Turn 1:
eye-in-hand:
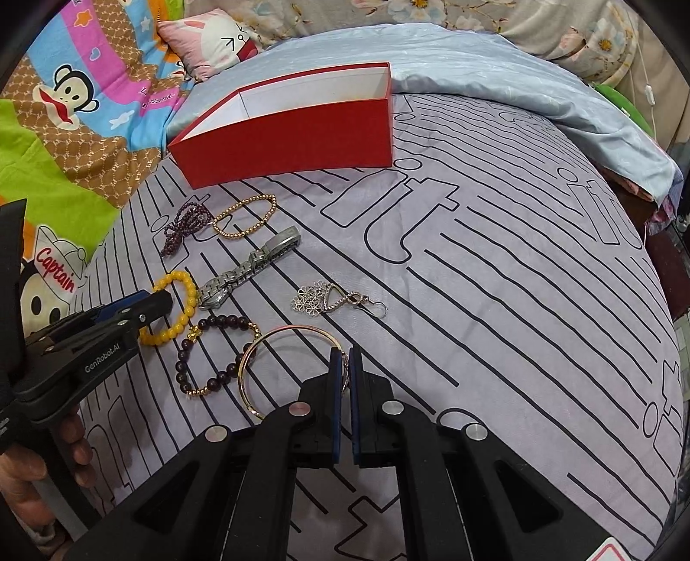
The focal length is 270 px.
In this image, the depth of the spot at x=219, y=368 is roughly 14.8 centimeters.
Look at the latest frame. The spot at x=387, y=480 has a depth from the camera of 10.1 centimeters.
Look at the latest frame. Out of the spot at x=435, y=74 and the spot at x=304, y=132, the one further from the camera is the spot at x=435, y=74.
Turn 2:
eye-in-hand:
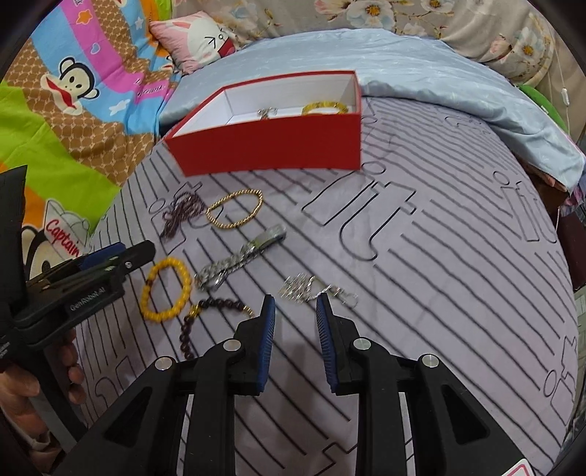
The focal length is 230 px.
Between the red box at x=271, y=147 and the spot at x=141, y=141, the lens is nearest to the red box at x=271, y=147.
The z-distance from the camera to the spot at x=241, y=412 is 12.4 centimeters.
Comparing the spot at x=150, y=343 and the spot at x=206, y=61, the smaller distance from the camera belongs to the spot at x=150, y=343.
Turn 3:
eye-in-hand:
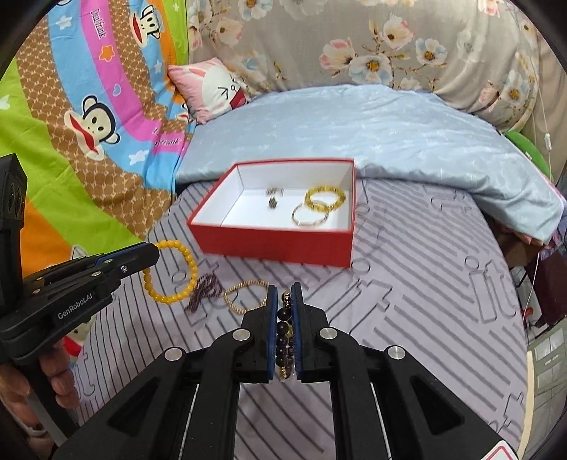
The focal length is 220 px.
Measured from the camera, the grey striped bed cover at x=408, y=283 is 24.1 centimeters away.
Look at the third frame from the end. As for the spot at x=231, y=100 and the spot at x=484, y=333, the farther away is the spot at x=231, y=100.
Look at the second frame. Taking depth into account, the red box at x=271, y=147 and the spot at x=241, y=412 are 23.7 centimeters apart.
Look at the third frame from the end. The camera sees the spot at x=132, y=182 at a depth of 38.2 centimeters.
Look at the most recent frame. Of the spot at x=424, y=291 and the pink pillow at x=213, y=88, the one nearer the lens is the spot at x=424, y=291.
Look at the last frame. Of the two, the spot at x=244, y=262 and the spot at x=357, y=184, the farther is the spot at x=357, y=184.
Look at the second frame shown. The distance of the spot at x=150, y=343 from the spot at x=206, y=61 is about 102.7 centimeters.
